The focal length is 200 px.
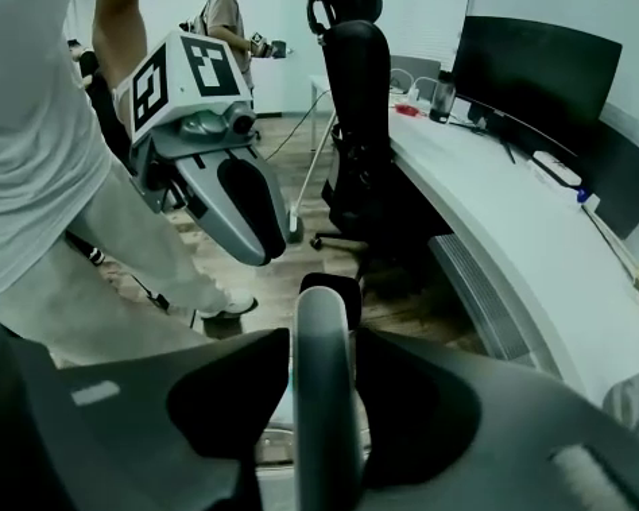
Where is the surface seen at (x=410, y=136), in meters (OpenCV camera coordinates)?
(0.246, -0.314, 0.463)

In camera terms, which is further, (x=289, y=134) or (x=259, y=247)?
(x=289, y=134)

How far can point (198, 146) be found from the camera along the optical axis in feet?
0.421

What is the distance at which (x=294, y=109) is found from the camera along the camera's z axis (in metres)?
2.545

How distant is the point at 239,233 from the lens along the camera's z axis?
0.141m

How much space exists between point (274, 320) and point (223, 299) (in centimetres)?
25.9

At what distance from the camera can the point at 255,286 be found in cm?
106.3

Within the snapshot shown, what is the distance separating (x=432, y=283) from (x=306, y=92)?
2.811 m

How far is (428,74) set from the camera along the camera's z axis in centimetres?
81.1

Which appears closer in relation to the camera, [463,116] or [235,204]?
[235,204]

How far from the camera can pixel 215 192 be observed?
0.136 m

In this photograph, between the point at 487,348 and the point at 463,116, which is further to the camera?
the point at 487,348

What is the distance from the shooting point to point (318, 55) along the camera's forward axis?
6.118ft

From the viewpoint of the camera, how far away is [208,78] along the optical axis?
104mm

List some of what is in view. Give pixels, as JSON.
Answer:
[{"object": "long white plastic dustpan handle", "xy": [314, 161]}, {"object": "dark flat monitor", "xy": [538, 66]}]

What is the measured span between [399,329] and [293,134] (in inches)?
98.10

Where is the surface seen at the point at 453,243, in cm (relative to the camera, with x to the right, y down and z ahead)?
(76.5, -5.4, 104.0)

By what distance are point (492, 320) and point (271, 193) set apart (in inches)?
45.65
